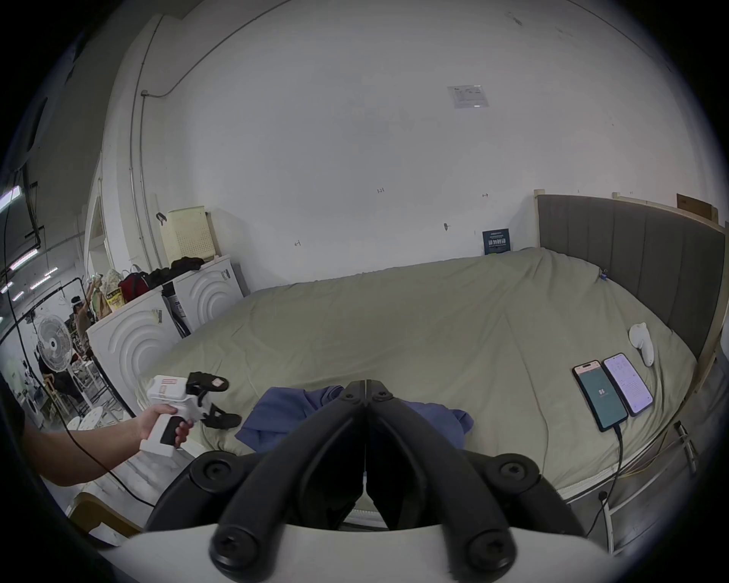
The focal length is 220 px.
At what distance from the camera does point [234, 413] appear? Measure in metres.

Roughly 0.41 metres.

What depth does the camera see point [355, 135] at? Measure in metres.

Roughly 1.09 metres from the viewpoint.

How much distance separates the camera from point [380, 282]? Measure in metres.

It's about 1.05 metres away.

